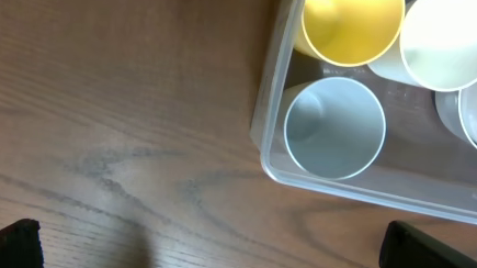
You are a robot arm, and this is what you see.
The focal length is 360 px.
fingertip approach offset of the yellow cup at (353, 3) = 23.5 centimeters.
the yellow cup at (353, 3) in-plane end effector correction = Right: 12.3 centimeters, up: 2.4 centimeters.
the container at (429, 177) side-to-side offset from the jaws = Right: 23.0 centimeters.
side shift to align with the white cup at (331, 123) = Right: 11.4 centimeters.
the white cup at (331, 123) depth along approach from the gripper tips = 21.7 centimeters.
